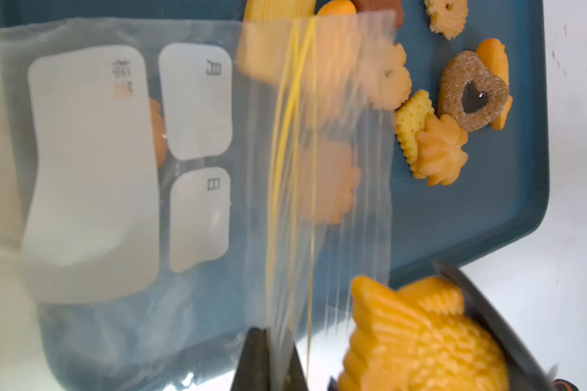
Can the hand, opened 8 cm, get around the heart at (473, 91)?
Yes
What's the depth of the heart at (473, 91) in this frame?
Maybe 213 mm.
